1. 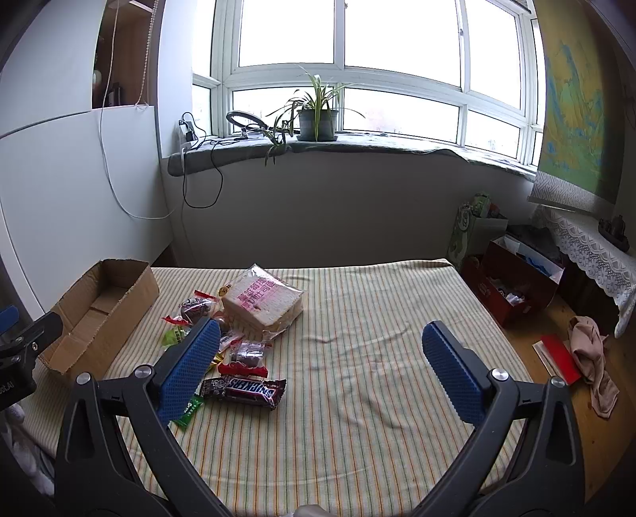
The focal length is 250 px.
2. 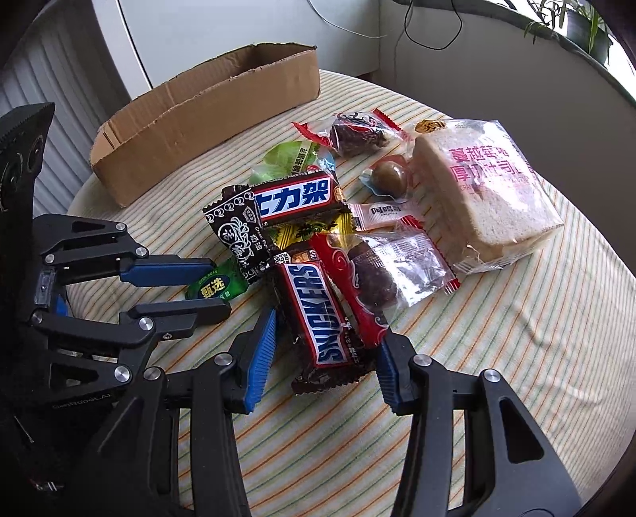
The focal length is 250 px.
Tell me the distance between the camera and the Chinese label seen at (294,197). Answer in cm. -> 14.0 centimeters
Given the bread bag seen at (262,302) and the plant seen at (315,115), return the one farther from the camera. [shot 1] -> the plant
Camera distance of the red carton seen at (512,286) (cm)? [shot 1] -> 62.7 centimeters
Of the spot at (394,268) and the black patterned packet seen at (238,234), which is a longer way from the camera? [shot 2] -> the black patterned packet seen at (238,234)
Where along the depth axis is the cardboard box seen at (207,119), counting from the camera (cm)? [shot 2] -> 18.2 centimeters
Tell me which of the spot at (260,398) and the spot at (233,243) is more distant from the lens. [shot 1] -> the spot at (233,243)
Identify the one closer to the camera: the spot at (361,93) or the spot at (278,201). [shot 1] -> the spot at (278,201)
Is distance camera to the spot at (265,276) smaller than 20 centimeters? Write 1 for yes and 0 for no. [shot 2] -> 1
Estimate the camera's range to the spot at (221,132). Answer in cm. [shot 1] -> 130.0 centimeters
